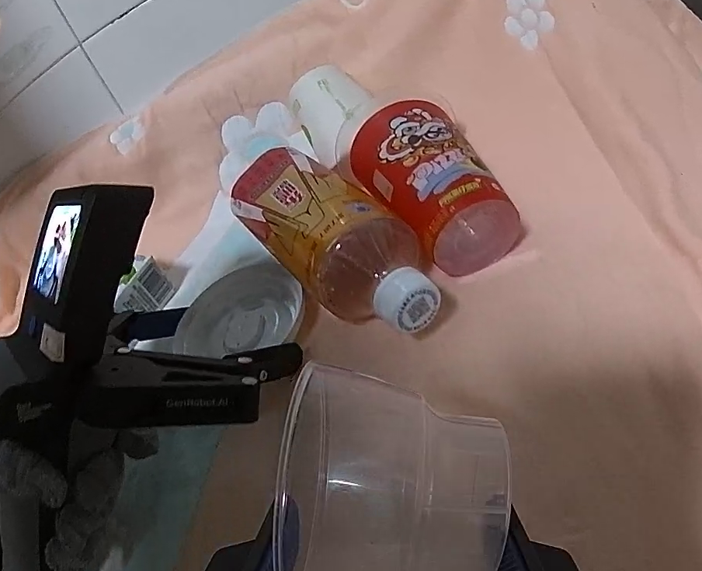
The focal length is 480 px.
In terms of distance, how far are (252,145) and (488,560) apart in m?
0.40

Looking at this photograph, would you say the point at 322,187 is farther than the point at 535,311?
Yes

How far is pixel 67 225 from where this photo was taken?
0.18 meters

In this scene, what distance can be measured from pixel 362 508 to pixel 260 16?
434mm

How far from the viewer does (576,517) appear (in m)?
0.16

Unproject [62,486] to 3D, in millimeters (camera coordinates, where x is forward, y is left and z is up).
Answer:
(165, 127, -78)

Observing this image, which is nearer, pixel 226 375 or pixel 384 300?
pixel 226 375

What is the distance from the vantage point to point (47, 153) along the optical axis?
17.09 inches

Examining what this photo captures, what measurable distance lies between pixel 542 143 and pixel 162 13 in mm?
352

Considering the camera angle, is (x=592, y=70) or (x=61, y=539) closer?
(x=61, y=539)

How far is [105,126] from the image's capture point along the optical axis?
42.8 cm

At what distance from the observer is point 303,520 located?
0.298 ft

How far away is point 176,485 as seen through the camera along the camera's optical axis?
246 millimetres

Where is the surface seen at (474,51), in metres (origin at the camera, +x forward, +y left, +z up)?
(0.329, -0.089, 0.184)

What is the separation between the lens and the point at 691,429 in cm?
16.2

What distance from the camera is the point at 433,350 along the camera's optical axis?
0.25 m

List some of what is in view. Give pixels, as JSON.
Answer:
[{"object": "clear plastic cup", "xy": [389, 485]}]

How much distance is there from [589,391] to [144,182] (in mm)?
420
